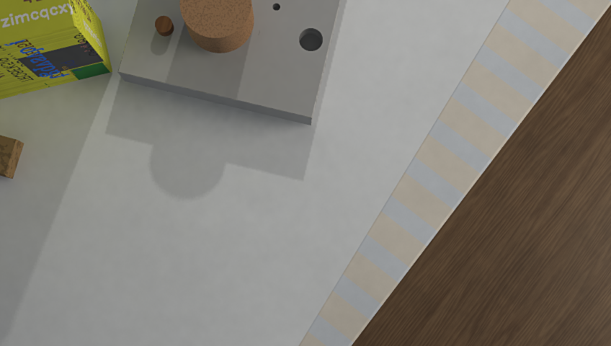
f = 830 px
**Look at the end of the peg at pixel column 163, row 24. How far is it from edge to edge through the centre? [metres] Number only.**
0.012

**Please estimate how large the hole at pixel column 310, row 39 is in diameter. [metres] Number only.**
0.017

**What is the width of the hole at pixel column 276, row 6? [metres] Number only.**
0.005

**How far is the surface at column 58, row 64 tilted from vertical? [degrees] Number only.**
0

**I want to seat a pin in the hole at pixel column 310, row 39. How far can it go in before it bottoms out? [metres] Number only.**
0.013

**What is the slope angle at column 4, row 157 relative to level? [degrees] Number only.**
0

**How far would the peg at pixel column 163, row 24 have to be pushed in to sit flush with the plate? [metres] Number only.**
0.009

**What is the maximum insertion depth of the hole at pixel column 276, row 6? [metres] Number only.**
0.007

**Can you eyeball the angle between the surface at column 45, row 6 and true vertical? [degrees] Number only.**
90

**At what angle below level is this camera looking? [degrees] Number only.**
82

